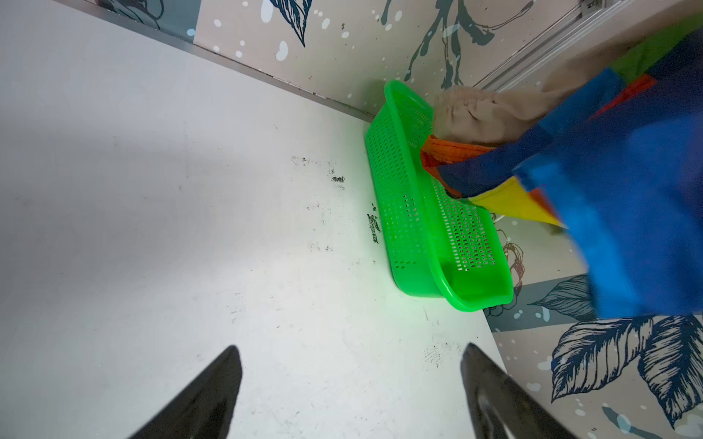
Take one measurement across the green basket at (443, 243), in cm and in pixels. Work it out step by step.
Actual size ≈ 34.9 cm
Edge pixels: (386, 85), (464, 310)
Size in the image = √((464 - 386)² + (310 - 85)²) = 238 px
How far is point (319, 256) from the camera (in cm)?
30.9
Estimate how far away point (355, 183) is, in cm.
41.3
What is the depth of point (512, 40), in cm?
50.4
